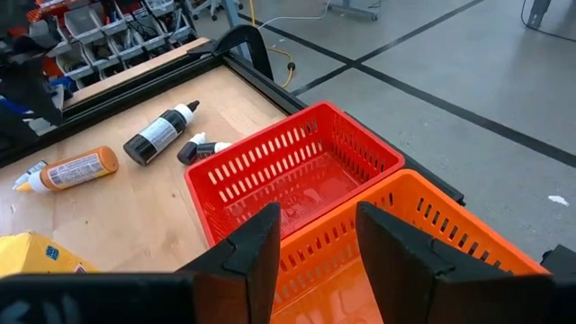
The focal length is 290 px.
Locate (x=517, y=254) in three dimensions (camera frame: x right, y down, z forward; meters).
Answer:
(0.119, 0.047, 0.150)

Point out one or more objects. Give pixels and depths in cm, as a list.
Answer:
- red bin (297, 166): 30.4 cm
- orange bin (441, 215): 18.7 cm

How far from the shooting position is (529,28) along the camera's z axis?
6.314ft

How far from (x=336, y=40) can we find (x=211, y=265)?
101.60 inches

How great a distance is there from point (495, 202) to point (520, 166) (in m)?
0.238

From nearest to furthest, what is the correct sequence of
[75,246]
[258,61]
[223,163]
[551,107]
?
[223,163], [75,246], [258,61], [551,107]

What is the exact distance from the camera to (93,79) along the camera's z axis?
69.75 inches

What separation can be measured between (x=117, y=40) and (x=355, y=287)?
2051mm

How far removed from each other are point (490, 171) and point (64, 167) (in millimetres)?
1431

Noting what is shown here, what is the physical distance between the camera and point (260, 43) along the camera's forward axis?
0.554 meters

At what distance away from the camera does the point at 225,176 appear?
0.275 meters

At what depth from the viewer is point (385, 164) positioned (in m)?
0.230

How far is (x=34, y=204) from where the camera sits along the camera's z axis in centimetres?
35.9

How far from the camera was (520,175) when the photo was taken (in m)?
1.185

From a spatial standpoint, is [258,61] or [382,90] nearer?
[258,61]

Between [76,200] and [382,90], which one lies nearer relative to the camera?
[76,200]

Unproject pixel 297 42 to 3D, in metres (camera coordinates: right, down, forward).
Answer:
(0.073, -1.048, 2.514)

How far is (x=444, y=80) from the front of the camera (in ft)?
5.640
